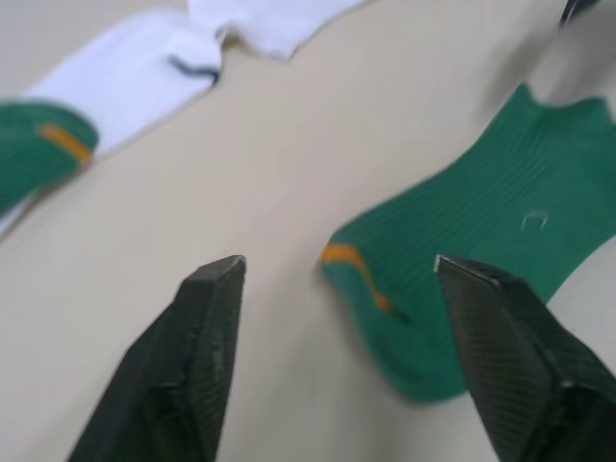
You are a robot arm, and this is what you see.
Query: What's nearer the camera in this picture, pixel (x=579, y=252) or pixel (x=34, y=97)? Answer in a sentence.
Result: The nearer one is pixel (x=579, y=252).
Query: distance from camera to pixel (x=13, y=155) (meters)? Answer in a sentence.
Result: Pixel (x=13, y=155) sits about 0.193 meters away.
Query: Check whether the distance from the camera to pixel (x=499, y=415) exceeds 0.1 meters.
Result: no
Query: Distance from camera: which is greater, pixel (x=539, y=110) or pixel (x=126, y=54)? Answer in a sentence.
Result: It would be pixel (x=126, y=54).
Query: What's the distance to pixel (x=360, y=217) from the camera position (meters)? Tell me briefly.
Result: Approximately 0.176 meters.
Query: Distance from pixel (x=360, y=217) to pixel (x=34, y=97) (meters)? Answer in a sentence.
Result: It comes to 0.228 meters.
